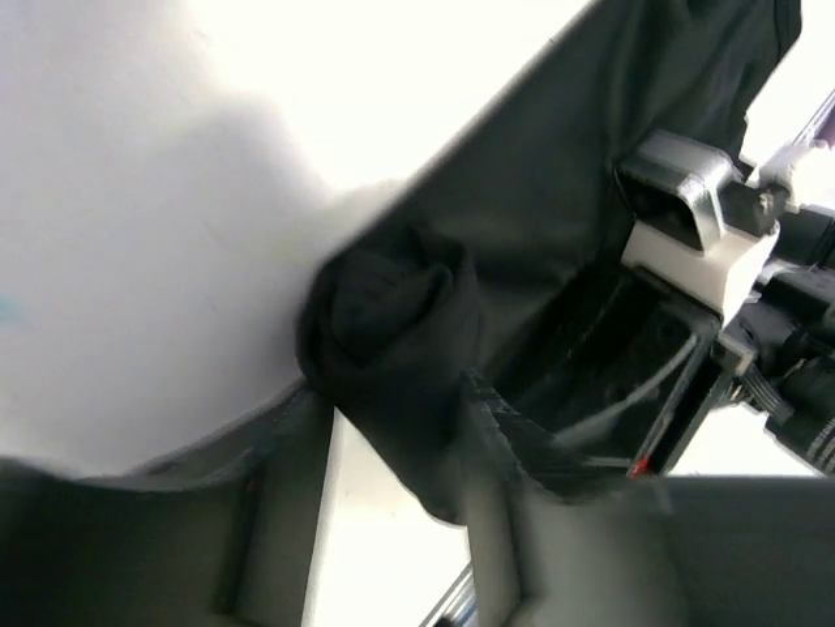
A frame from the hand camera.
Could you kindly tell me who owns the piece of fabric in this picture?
I'm sorry, but I can't tell from the photo who owns the fabric.
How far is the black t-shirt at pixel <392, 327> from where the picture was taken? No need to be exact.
Approximately 136 mm
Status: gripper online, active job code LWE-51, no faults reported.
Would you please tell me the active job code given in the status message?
The active job code is LWE-51.
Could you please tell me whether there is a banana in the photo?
No, there isn't.
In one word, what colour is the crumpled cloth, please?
Black
